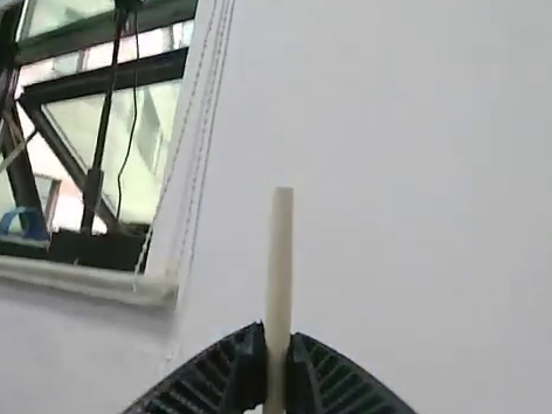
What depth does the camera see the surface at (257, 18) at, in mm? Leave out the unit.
582
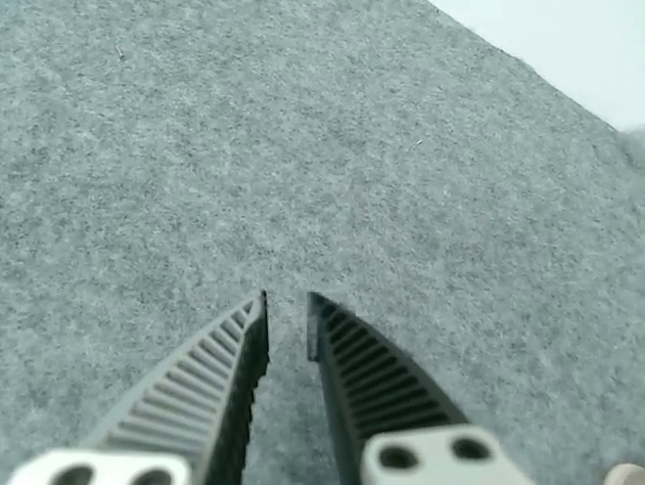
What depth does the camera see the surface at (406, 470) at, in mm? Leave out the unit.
74
